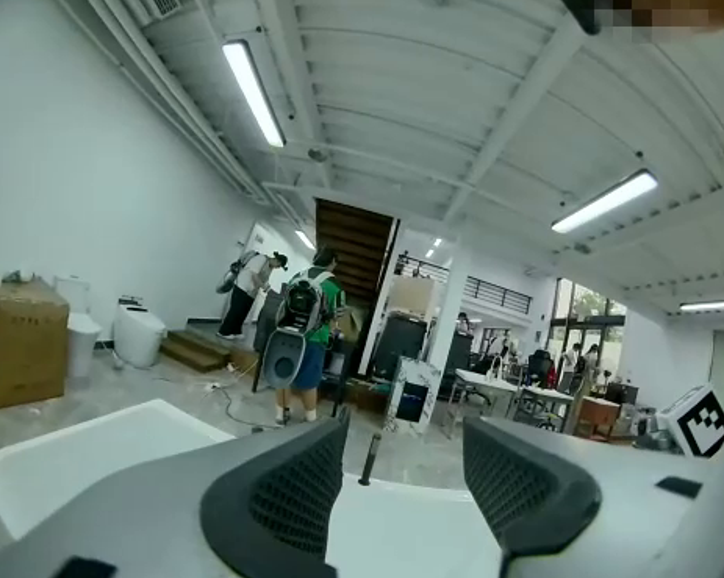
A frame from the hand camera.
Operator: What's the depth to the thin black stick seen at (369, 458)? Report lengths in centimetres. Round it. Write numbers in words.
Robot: sixty-eight centimetres
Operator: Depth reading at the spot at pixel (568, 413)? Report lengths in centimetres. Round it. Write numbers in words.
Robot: two hundred thirty-two centimetres
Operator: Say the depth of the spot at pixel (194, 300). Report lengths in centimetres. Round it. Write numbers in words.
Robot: three hundred forty-eight centimetres
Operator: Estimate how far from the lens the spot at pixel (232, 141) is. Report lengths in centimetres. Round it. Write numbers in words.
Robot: two hundred eighty-four centimetres
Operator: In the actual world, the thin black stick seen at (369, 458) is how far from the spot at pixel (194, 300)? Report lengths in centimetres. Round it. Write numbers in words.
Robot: three hundred ninety-one centimetres
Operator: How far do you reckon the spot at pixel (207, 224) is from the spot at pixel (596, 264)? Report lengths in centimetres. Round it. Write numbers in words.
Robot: six hundred nine centimetres
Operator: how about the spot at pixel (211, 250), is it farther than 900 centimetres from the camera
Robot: no
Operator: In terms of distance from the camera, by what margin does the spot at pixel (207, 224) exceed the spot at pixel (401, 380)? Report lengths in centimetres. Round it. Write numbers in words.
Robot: ninety-four centimetres
